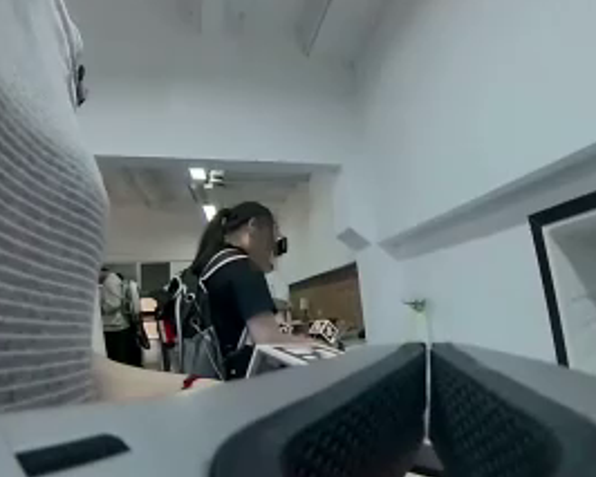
- Find the distance between the surface at (523, 122) and the camera.
- 100.4 cm, roughly.
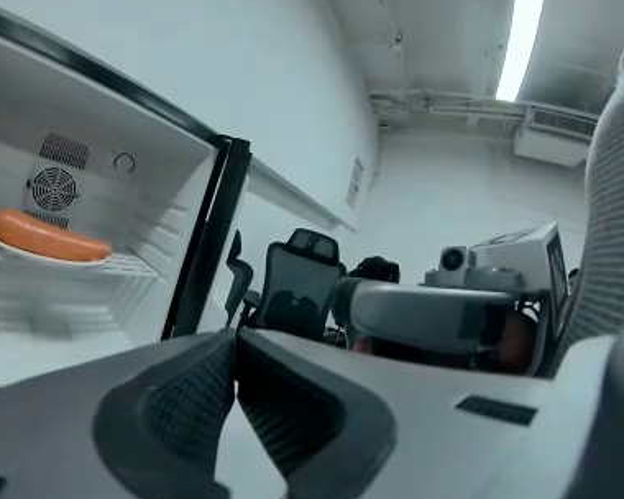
- Find the distance between the surface at (276, 43) and the camera.
- 119.2 cm, roughly.
